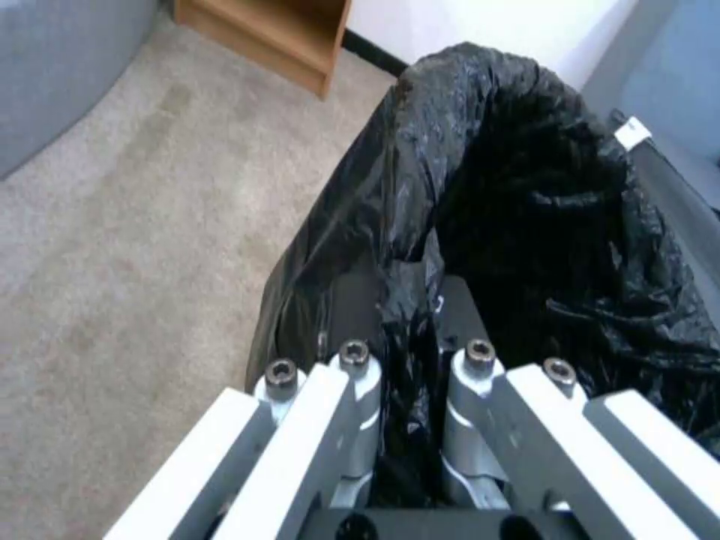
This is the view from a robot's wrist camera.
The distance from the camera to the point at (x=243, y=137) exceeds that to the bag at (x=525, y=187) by 57.0 cm.
